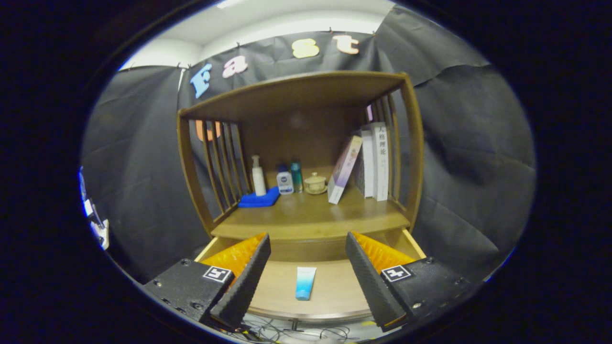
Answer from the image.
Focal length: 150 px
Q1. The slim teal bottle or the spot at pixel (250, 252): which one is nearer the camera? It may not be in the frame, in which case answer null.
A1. The spot at pixel (250, 252)

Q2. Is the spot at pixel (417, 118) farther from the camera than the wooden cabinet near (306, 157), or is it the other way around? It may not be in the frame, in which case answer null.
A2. The wooden cabinet near (306, 157)

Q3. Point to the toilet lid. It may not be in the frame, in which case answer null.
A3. null

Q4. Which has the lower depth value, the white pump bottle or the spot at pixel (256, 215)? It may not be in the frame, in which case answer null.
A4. The spot at pixel (256, 215)

